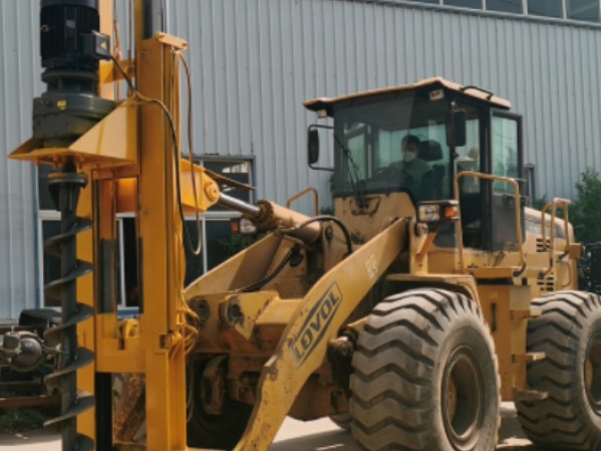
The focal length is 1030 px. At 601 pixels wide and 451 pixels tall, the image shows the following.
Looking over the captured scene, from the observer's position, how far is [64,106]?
6.05 m

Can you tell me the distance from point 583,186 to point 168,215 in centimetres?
1518

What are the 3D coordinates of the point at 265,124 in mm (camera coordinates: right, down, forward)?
(-573, -1649, 16817)

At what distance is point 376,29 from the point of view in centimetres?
1809

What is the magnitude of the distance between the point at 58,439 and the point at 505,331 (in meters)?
5.27

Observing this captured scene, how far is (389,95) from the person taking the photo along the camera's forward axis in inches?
366

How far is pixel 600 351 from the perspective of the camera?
1006 centimetres

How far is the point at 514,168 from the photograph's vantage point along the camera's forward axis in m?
10.1

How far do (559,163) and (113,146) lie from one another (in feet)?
50.1

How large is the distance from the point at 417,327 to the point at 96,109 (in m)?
2.63

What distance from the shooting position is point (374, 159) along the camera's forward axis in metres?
9.24

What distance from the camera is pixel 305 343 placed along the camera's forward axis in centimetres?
704

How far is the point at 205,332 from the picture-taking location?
24.8 ft

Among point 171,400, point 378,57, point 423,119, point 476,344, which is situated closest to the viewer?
point 171,400

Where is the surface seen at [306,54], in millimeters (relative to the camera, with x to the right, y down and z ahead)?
(98, -2856, 17352)

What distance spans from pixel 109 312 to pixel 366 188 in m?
3.26

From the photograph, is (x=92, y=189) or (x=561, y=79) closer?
(x=92, y=189)

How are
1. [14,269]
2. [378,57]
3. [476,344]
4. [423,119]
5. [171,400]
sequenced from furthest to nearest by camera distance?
1. [378,57]
2. [14,269]
3. [423,119]
4. [476,344]
5. [171,400]

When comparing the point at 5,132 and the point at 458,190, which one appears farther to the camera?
the point at 5,132

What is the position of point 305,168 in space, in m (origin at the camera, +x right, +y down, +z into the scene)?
(0.08, -0.94, 17.09)

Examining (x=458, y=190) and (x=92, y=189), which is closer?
(x=92, y=189)

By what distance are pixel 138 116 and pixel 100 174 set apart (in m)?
0.47

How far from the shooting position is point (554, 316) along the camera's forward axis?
31.3 feet
